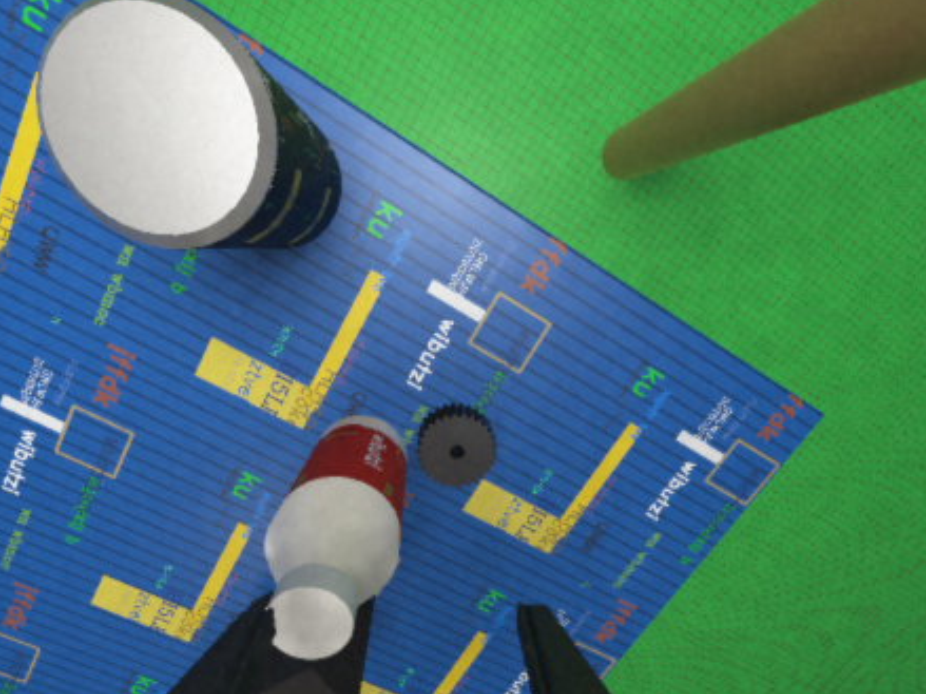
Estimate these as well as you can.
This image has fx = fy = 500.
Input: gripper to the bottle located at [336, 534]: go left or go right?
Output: My answer: left.
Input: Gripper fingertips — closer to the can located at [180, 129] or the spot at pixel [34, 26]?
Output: The can located at [180, 129] is closer.
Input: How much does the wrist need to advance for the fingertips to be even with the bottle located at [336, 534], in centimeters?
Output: Around 5.6 centimeters to go.
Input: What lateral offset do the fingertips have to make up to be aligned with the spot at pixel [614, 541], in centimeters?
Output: My estimate is 12.9 centimeters to the right.
